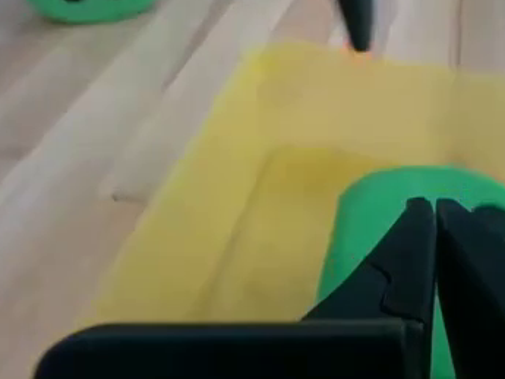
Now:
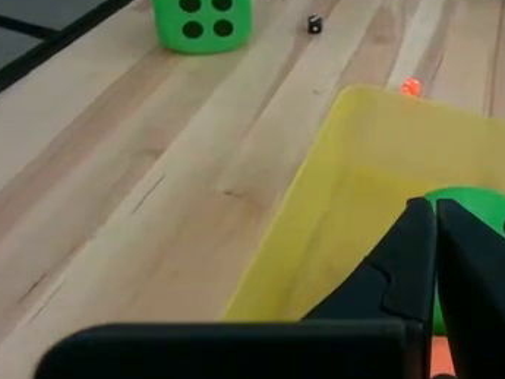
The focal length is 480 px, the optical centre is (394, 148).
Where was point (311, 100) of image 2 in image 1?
[231, 69]
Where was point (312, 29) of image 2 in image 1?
out of view
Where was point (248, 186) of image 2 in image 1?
[142, 186]
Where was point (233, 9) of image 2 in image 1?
out of view
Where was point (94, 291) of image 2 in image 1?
out of view
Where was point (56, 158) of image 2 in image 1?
out of view
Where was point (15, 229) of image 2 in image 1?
out of view
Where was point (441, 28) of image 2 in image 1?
out of view
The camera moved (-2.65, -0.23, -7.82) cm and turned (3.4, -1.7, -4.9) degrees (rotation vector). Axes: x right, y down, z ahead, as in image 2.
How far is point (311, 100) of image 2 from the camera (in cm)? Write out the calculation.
Same point in image 1: (231, 69)
Lens distortion: small
Without the rotation = (231, 69) rotated by (-3.4, 1.7, 4.9) degrees = (254, 86)
Disparity in x = 254 - 311 = -57 px
Pixels from centre = 254 - 394 = -140 px
Depth = (focal length * move right - pixels from centre * move ahead) / disparity = (480 * (-2.65) - (-140) * (-7.82)) / (-57) = (-1272 - 1094.8) / (-57) = -2366.8 / (-57) = 41.5 cm
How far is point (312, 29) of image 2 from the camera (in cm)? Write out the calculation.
Same point in image 1: out of view, so can't triangulate
Depth by eye ≈ 48.8 cm
